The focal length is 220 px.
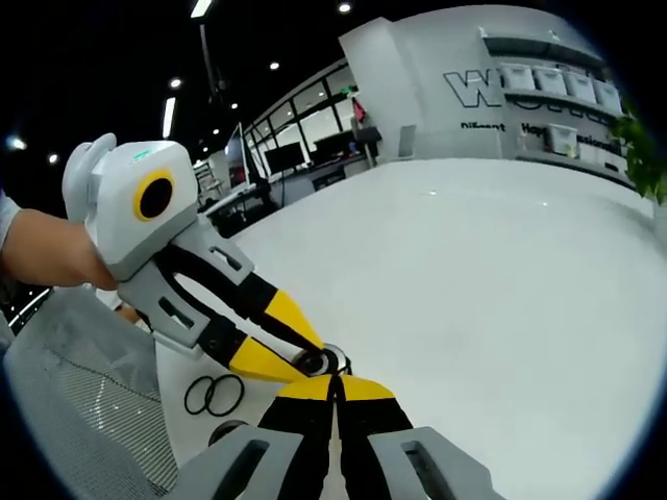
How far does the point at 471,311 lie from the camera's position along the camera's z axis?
0.15 m

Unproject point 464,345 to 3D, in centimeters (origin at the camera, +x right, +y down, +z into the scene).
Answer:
(9.2, 5.7, 13.1)

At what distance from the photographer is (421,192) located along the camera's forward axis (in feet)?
1.53

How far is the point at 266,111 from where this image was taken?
3683mm

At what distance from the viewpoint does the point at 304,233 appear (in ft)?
1.39

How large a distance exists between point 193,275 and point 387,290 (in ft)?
0.56

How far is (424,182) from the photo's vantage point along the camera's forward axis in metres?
0.54

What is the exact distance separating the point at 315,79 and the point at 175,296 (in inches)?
160.01

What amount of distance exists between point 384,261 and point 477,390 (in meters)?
0.18

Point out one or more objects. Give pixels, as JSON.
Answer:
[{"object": "rubber ring", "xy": [335, 359]}]

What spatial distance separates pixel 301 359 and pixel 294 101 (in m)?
4.74

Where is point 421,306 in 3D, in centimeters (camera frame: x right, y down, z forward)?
(7.4, 3.6, 17.8)

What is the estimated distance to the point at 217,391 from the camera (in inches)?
5.95

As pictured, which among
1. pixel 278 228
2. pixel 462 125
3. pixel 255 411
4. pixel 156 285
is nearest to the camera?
pixel 156 285

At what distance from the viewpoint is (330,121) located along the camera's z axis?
3.32m

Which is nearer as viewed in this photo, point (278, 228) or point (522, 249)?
point (522, 249)

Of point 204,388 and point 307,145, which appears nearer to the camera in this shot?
point 204,388

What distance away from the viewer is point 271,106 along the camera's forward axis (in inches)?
138.66
